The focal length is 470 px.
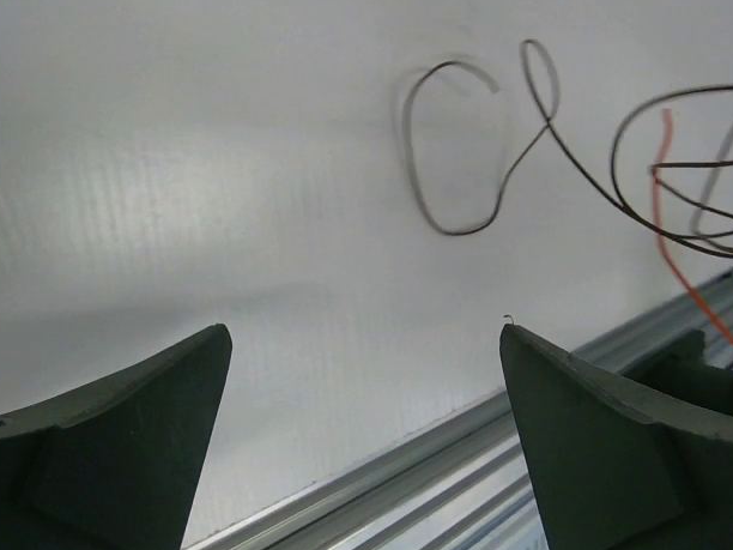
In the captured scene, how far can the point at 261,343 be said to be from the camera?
8.11 inches

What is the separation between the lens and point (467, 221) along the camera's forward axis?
0.277 meters

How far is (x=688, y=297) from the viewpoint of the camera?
509 mm

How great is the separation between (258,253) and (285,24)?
0.315 ft

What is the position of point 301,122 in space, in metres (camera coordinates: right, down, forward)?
(-0.028, -0.066, 0.205)

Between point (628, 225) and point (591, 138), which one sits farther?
point (628, 225)

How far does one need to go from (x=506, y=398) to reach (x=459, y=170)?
0.162 m

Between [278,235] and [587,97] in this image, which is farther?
[587,97]

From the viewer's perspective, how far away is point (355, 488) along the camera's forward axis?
0.833 ft

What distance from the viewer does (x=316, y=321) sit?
0.222 meters

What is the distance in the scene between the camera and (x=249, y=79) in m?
0.189

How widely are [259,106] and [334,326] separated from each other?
0.105m

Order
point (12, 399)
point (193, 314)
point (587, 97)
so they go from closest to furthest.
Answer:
point (12, 399), point (193, 314), point (587, 97)

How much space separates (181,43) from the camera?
17.2cm

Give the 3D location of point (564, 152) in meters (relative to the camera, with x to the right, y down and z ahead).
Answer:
(0.139, -0.085, 0.328)

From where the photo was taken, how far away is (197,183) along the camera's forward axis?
0.182 metres

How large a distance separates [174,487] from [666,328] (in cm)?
51.0

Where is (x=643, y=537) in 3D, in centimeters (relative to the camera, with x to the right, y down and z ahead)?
(4.4, 4.1, 7.3)

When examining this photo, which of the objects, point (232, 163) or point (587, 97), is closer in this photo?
point (232, 163)

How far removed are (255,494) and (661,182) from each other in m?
0.428

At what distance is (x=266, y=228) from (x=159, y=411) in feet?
0.368

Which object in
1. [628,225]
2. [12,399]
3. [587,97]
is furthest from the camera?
[628,225]

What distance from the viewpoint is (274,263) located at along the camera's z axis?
206 mm
